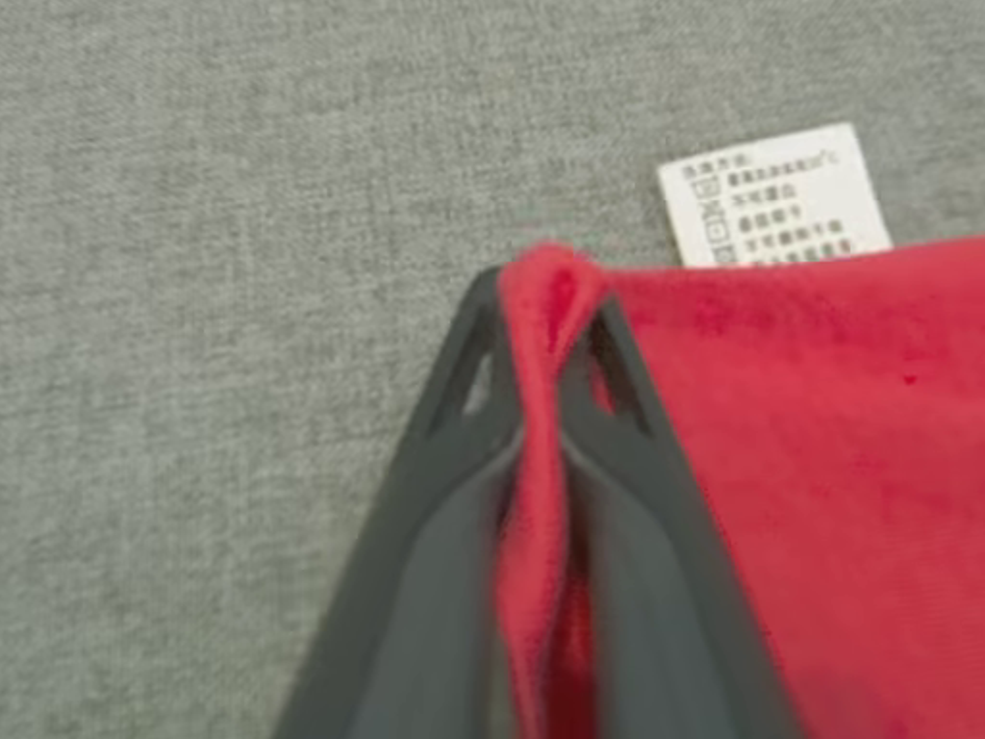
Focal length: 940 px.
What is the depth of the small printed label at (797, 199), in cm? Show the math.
True size ≈ 2.6 cm
Edge pixels: (670, 226), (872, 184)
Size in pixels = √((872 - 670)² + (226 - 184)²) = 206 px
Distance from the camera = focal length × true size / size in pixels = 940 × 2.6 / 206 = 11.9 cm
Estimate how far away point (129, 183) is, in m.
0.127
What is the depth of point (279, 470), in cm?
10.5
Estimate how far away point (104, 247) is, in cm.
12.1
